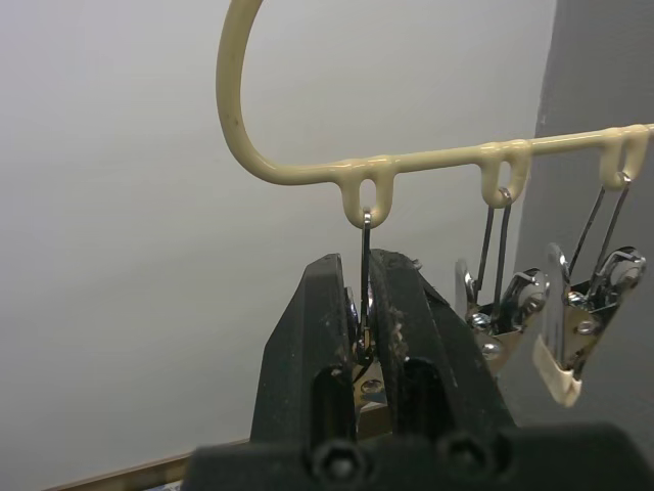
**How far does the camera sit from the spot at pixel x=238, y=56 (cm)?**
Roughly 8.2cm from the viewpoint.

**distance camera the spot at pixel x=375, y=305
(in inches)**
The spot at pixel x=375, y=305 sits about 3.4in away.

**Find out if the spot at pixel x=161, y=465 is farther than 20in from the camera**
Yep.

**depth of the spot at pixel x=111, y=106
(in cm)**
63.4cm.

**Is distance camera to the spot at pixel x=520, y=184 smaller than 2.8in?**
Nope.

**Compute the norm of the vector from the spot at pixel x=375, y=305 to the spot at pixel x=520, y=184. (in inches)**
Best guess: 4.0in.

